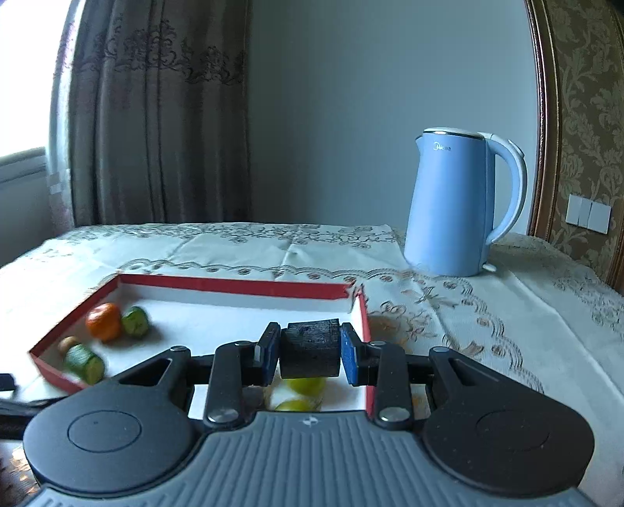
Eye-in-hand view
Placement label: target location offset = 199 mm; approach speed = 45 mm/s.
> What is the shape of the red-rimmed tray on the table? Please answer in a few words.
Rectangular
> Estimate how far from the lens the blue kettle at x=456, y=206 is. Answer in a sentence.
The distance between the lens and the blue kettle at x=456, y=206 is 39.1 cm.
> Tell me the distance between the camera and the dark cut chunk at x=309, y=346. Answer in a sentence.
From the lens, the dark cut chunk at x=309, y=346 is about 13.1 cm away.
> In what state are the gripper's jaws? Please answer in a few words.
Closed around a dark block
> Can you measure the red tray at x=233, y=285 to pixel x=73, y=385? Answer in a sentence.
distance from the red tray at x=233, y=285 to pixel x=73, y=385 is roughly 20.6 cm
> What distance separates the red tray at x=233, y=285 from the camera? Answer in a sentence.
The estimated depth of the red tray at x=233, y=285 from the camera is 32.3 cm.
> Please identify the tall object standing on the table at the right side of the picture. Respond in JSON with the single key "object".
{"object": "blue kettle"}
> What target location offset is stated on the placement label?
The stated target location offset is 199 mm.
